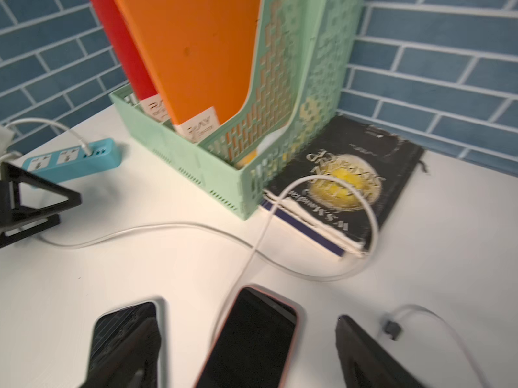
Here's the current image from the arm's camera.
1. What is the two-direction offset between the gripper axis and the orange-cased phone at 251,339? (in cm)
Move 0.9 cm to the right and 12.8 cm down.
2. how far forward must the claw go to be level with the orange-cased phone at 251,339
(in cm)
Looks like 7.6 cm.
